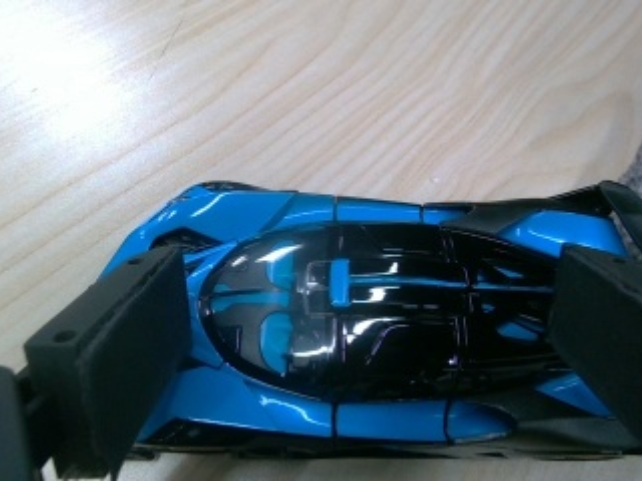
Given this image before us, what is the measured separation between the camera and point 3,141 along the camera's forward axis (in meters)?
0.152

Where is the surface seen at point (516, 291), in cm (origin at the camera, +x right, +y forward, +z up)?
(4.6, 10.2, -1.2)

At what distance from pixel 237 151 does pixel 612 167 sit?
146mm

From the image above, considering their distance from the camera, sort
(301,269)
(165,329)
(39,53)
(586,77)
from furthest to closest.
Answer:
1. (586,77)
2. (39,53)
3. (301,269)
4. (165,329)

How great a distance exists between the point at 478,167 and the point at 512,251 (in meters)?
0.063

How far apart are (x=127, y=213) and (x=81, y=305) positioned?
0.261ft

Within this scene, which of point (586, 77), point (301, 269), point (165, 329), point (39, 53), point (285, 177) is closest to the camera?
point (165, 329)

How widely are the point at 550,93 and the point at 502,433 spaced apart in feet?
0.515

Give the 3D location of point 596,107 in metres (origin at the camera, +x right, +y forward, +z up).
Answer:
(0.121, 0.188, 0.058)

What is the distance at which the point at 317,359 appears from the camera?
0.095 meters

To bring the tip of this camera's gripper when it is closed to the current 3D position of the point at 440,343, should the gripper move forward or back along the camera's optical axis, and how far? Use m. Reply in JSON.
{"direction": "back", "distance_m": 0.019}

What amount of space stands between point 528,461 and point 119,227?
0.443ft

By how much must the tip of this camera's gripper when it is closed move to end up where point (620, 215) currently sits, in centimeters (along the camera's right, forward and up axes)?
(6.9, 0.0, 1.4)

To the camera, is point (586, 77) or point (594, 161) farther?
point (586, 77)

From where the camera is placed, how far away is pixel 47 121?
0.520ft

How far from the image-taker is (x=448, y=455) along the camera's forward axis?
103mm

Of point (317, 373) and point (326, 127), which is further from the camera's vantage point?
point (326, 127)

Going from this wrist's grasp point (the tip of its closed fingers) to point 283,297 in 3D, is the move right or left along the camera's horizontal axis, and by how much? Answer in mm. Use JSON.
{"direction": "left", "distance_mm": 20}

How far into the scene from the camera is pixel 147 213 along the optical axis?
14.2 cm

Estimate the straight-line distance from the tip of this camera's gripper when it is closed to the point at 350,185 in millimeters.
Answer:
49

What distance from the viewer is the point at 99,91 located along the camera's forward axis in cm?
16.8

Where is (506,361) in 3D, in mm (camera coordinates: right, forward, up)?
(41, 96, -27)

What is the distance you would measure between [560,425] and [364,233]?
0.198 ft

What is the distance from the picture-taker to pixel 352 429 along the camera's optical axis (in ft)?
0.304

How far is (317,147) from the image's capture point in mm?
162

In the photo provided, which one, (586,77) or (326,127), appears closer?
(326,127)

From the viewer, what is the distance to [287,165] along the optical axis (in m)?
0.156
